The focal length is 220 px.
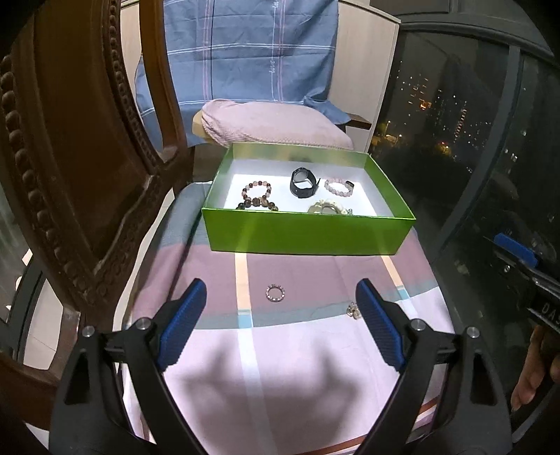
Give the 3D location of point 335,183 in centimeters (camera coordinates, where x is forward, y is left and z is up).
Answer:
(41.8, -11.1, 7.8)

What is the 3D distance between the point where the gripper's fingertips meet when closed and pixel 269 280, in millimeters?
124

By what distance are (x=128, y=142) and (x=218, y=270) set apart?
183 mm

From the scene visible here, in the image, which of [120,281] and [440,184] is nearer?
[120,281]

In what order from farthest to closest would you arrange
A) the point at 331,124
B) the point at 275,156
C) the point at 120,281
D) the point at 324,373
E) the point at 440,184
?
the point at 440,184
the point at 331,124
the point at 275,156
the point at 324,373
the point at 120,281

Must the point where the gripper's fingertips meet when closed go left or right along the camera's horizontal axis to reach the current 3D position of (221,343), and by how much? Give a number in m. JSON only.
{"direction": "left", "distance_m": 0.059}

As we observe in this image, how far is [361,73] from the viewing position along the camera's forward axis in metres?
0.872

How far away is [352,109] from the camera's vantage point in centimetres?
101.6

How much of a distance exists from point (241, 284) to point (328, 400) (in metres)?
0.163

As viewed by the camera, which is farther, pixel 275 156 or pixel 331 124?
pixel 331 124

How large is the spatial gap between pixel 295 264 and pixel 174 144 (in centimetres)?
25.5

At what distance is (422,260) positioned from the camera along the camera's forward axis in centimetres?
28.3

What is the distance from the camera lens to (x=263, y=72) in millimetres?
813

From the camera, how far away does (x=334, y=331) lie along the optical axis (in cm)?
20.5

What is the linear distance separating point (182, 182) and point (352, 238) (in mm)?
271

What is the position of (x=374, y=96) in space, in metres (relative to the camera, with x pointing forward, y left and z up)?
(0.965, -0.527, 0.702)

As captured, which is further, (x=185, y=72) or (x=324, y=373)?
(x=185, y=72)

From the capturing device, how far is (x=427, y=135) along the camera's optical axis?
0.751 meters

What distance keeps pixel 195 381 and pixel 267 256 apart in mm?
177

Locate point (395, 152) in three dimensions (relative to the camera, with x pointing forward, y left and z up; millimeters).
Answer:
(998, -627, 380)

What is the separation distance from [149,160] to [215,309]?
0.190 metres

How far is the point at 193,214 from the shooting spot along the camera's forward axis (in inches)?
11.61

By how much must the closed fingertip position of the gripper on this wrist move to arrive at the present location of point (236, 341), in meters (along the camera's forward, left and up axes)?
(0.059, 0.043, -0.085)

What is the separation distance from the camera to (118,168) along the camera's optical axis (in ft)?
0.526

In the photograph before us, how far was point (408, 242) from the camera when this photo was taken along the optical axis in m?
0.311

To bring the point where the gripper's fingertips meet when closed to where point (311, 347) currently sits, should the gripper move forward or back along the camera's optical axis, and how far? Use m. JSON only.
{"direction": "forward", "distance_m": 0.061}

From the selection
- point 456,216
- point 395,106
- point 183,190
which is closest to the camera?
point 183,190
